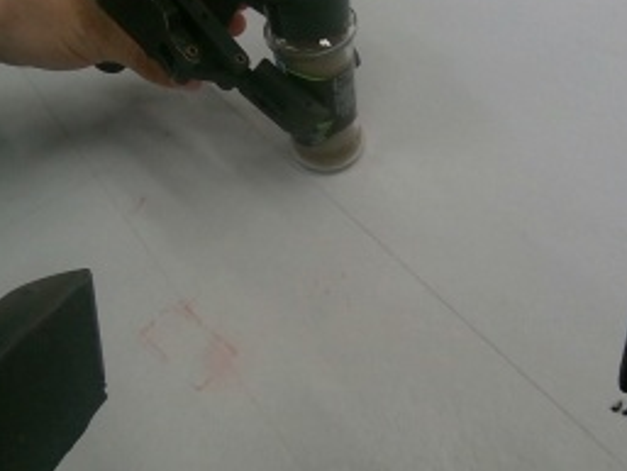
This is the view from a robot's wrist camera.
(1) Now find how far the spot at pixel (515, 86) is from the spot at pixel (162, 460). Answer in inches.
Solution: 10.8
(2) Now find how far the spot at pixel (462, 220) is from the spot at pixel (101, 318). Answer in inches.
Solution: 7.1
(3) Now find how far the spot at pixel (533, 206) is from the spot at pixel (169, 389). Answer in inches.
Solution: 7.5
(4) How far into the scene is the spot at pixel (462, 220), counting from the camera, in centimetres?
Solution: 26.0
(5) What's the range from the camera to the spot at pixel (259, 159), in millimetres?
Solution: 303
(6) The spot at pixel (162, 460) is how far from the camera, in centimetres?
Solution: 20.8
